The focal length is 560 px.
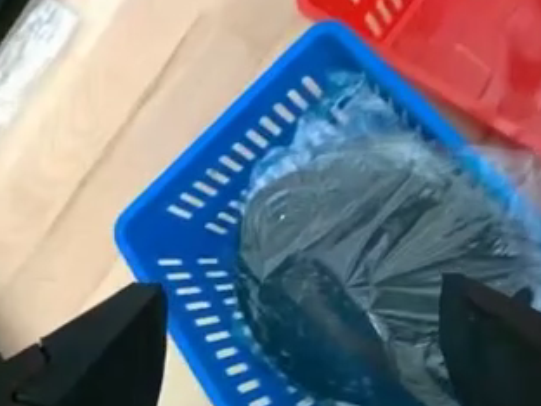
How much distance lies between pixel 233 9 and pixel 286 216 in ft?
0.457

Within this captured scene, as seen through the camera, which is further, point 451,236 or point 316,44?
point 316,44

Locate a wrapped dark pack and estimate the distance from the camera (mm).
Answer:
[358, 268], 169 mm

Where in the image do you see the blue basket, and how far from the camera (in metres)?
(193, 226), 0.208 metres

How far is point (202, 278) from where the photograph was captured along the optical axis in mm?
208

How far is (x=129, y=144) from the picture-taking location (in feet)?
0.933

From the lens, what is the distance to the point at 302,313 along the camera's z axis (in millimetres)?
172

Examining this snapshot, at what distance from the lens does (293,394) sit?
18.8cm

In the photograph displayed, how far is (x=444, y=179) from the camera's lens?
16.7 centimetres

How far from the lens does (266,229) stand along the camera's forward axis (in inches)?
7.13

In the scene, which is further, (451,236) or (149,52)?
(149,52)

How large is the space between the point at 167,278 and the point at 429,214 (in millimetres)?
94

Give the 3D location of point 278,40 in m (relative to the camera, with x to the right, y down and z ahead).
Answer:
(0.003, -0.076, 0.262)

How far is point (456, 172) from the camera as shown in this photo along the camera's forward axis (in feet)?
0.548

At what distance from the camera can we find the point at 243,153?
19.7 cm

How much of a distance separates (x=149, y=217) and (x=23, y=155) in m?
0.147

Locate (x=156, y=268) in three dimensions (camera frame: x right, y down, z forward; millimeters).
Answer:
(-42, 24, 208)

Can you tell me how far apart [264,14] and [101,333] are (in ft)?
0.721

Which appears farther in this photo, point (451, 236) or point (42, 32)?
point (42, 32)
